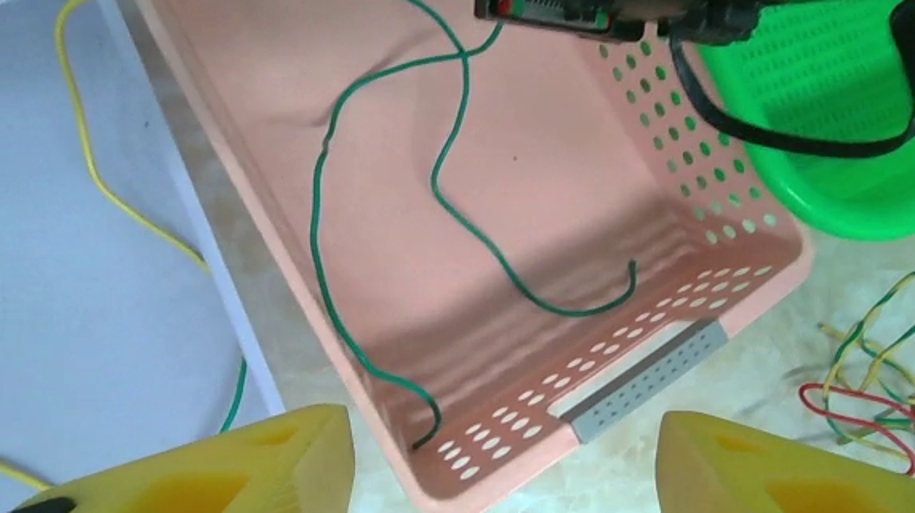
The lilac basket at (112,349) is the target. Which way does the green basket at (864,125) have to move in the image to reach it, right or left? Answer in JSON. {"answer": "left"}
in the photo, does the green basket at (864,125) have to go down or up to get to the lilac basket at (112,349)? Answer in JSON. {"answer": "down"}
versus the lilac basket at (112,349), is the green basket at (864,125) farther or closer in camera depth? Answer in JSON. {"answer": "farther"}
